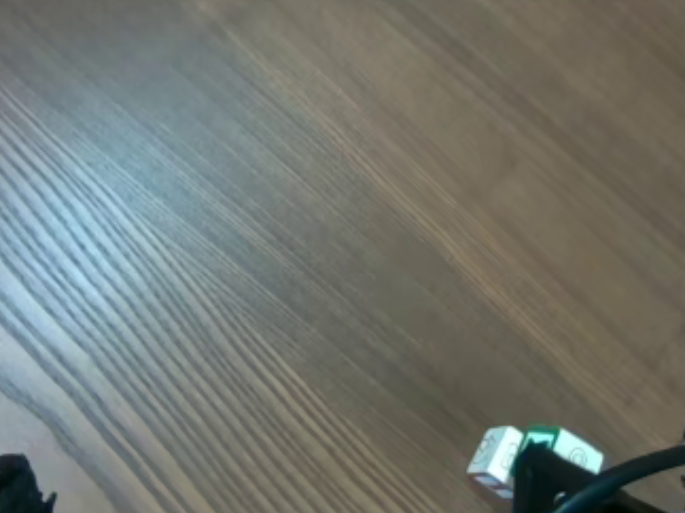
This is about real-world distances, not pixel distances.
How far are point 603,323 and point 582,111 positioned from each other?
0.543 ft

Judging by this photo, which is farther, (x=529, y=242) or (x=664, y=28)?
(x=664, y=28)

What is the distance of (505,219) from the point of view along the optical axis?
18.27 inches

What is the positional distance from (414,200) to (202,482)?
0.214 meters

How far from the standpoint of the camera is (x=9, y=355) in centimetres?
36.3

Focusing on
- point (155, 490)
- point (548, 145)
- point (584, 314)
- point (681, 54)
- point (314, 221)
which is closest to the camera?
point (155, 490)

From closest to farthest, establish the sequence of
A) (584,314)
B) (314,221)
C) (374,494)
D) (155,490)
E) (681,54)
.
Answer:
(155,490)
(374,494)
(314,221)
(584,314)
(681,54)

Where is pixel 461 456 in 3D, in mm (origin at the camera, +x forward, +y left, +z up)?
(403, -71, -118)

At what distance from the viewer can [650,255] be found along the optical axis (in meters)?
0.485

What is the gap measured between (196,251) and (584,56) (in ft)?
1.117

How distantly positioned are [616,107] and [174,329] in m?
0.369

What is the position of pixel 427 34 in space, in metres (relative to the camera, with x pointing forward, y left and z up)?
(0.498, -0.063, 0.162)

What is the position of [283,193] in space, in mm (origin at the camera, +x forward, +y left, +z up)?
(428, 36, 39)

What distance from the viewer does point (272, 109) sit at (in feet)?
1.462

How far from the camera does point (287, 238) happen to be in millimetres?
420

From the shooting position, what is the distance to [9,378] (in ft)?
1.180

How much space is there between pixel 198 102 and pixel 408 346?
0.199 meters

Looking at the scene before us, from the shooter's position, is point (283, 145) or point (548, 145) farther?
point (548, 145)

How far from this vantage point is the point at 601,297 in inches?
18.24

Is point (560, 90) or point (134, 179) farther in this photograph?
point (560, 90)

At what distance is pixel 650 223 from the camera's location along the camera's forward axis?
49.4cm

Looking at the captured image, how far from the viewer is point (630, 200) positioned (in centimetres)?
49.7

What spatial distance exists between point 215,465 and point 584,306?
0.259m
